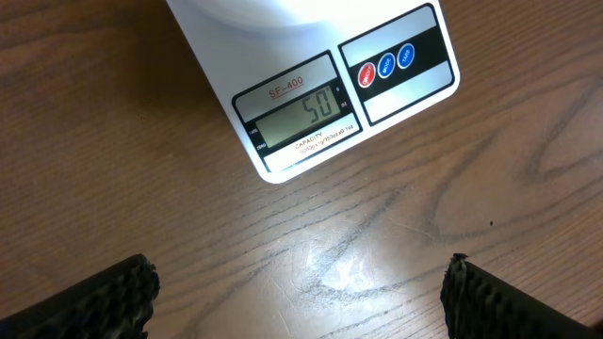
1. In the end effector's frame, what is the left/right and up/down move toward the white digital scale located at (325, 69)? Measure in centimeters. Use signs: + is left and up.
(-1.3, 4.5)
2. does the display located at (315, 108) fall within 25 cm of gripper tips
yes
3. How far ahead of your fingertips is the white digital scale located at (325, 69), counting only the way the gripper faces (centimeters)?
12.5
